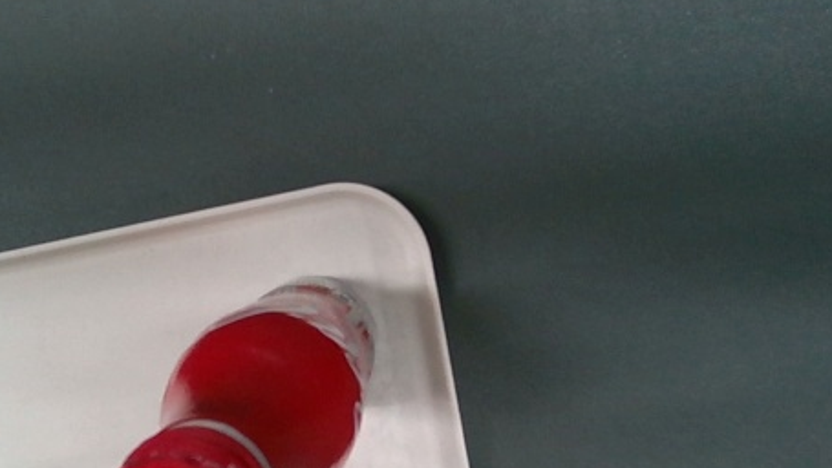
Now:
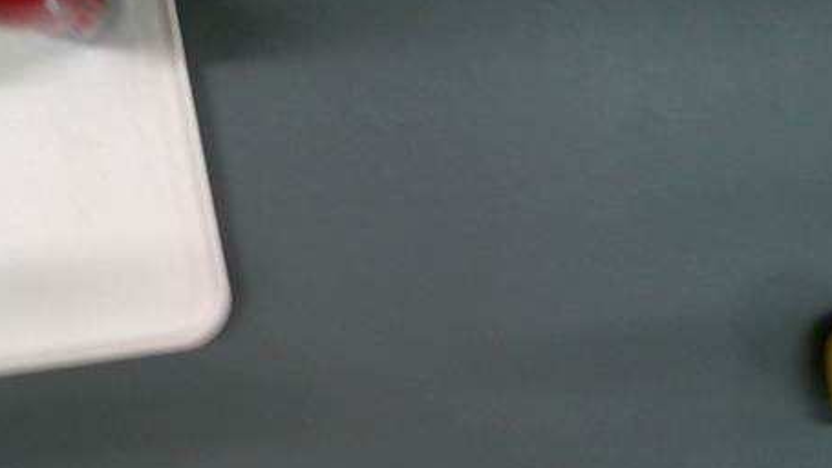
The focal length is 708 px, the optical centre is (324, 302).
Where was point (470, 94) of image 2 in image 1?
out of view
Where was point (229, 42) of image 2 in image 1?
[517, 393]
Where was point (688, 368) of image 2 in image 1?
out of view
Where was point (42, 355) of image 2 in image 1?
out of view
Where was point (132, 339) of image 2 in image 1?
out of view
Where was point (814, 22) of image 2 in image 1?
out of view
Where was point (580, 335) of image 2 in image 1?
out of view
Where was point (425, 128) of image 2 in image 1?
out of view
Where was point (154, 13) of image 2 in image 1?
[416, 361]
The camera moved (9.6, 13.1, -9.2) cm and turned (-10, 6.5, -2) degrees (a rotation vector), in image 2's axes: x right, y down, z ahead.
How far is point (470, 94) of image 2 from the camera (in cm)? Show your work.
In image 1: out of view, so can't triangulate
Estimated depth ≈ 39.6 cm
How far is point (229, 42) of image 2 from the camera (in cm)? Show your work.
In image 1: (517, 393)
Lens distortion: small
With the camera's turn undone = (517, 393) rotated by (10, -6.5, 2) degrees = (431, 273)
Disparity in y = 273 - 42 = 231 px
Pixels from centre = 273 - 302 = -29 px
Depth = (focal length · move down - pixels from centre · move ahead) / disparity = (708 · 13.1 - (-29) · (-9.2)) / 231 = (9274.8 - 266.8) / 231 = 9008 / 231 = 39.0 cm
